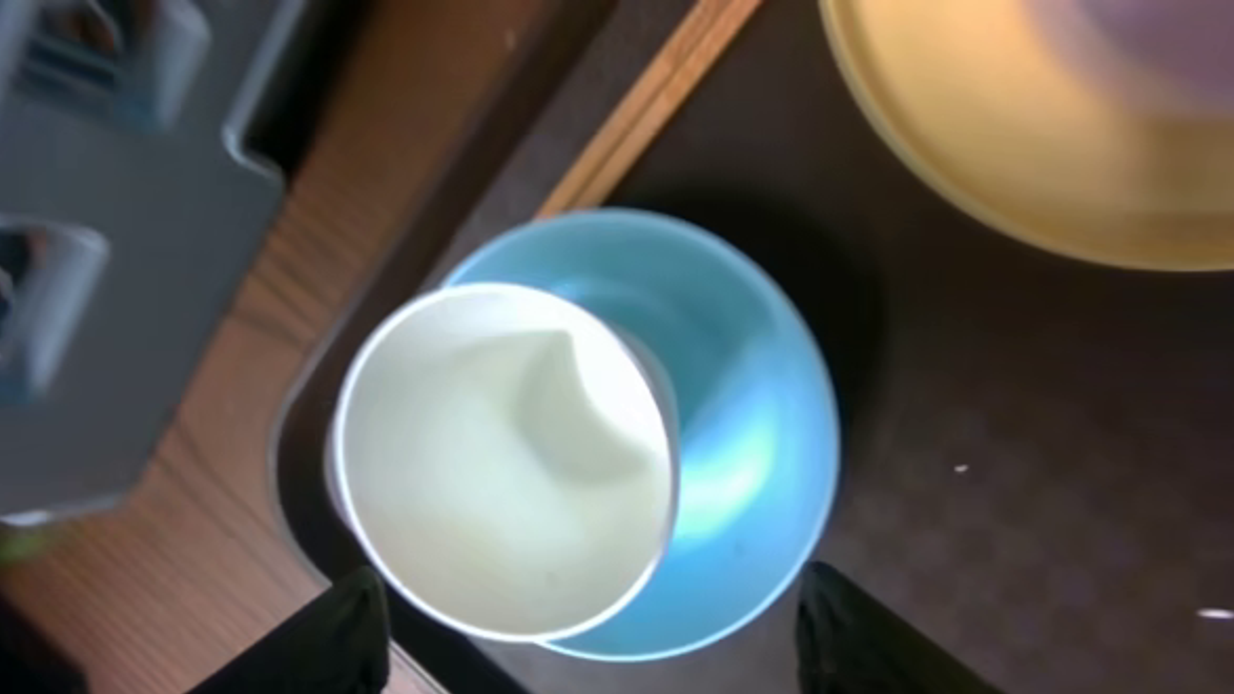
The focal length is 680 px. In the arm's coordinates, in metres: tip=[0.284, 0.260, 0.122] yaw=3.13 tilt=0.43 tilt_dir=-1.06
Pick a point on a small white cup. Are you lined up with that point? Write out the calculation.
Small white cup: at (503, 444)
Going straight down, the gripper lands at: (633, 525)
Offset right in the image: about -0.050 m
Offset up in the image: about 0.005 m
Image right, in the arm's axes = (cos(yaw), sin(yaw)) = (cos(3.13), sin(3.13)) = (-1.000, 0.012)
Image up, in the arm's axes = (-sin(yaw), cos(yaw)) = (-0.012, -1.000)
Move = offset right * image right + offset up * image up = -0.050 * (-1.000, 0.012) + 0.005 * (-0.012, -1.000) = (0.050, -0.006) m
Target = tip + move = (0.284, 0.260) + (0.050, -0.006) = (0.334, 0.254) m
Distance to move = sqrt(0.050^2 + (-0.006)^2) = 0.050 m
Lined up (within 0.02 m)? 0.050 >= 0.02, so no
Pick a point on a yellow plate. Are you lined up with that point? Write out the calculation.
Yellow plate: at (1115, 181)
Going straight down, the gripper lands at: (633, 525)
Offset right in the image: about 0.120 m
Offset up in the image: about 0.082 m
Image right, in the arm's axes = (cos(yaw), sin(yaw)) = (cos(3.13), sin(3.13)) = (-1.000, 0.012)
Image up, in the arm's axes = (-sin(yaw), cos(yaw)) = (-0.012, -1.000)
Move = offset right * image right + offset up * image up = 0.120 * (-1.000, 0.012) + 0.082 * (-0.012, -1.000) = (-0.121, -0.081) m
Target = tip + move = (0.284, 0.260) + (-0.121, -0.081) = (0.163, 0.179) m
Distance to move = sqrt((-0.121)^2 + (-0.081)^2) = 0.146 m
Lined up (within 0.02 m)? 0.146 >= 0.02, so no
